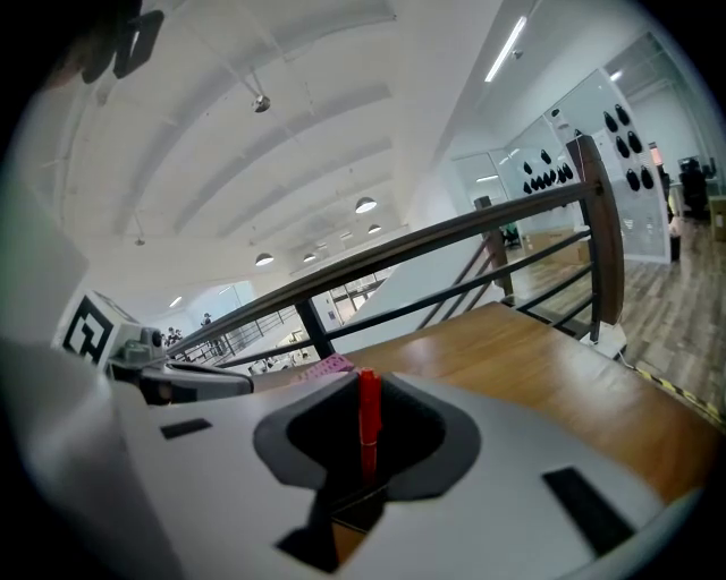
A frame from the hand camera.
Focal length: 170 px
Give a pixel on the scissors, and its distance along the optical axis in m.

not in the image

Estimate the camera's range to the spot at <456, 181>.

2.66 m

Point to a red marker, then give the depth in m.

<369, 412>, 0.09 m

